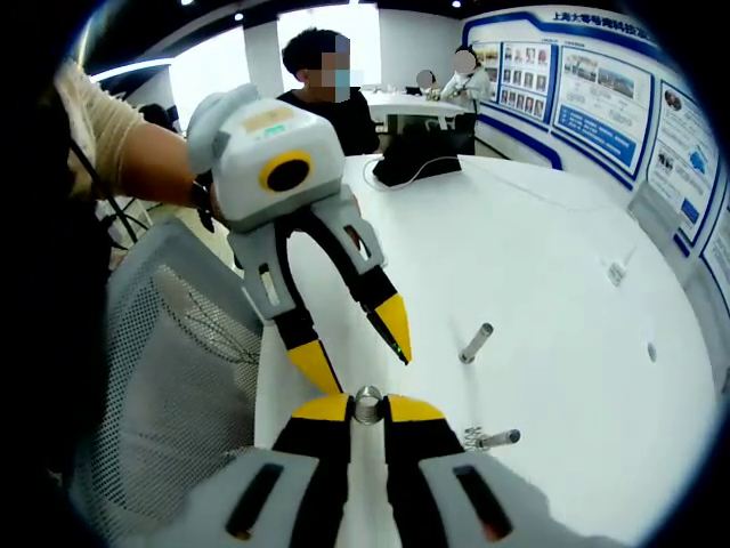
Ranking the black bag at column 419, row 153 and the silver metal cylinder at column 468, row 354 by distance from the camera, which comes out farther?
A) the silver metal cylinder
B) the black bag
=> B) the black bag
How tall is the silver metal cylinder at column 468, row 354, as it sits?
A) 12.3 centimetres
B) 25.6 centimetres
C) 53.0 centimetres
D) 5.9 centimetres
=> D) 5.9 centimetres
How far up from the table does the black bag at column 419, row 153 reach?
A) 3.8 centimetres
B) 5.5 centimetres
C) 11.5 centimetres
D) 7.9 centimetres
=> C) 11.5 centimetres
